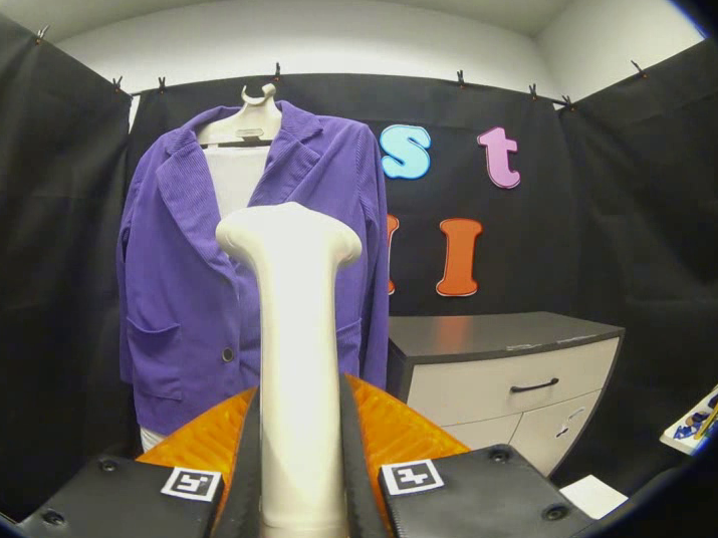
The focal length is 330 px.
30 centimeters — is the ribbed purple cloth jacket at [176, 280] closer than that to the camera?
no

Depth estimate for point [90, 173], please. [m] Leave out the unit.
0.873

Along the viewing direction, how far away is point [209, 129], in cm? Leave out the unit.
49.9

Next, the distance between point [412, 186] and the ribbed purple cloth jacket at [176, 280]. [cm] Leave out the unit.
91.3

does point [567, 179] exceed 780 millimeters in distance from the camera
yes

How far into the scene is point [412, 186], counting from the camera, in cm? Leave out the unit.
113.5

